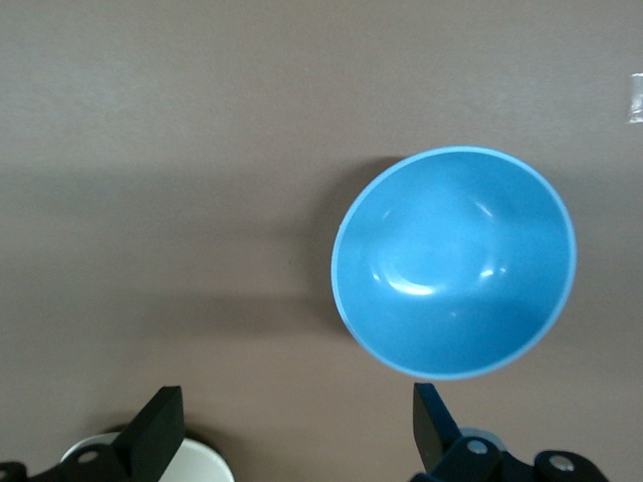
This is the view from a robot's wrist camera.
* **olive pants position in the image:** no olive pants visible
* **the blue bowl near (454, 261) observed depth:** 10 inches
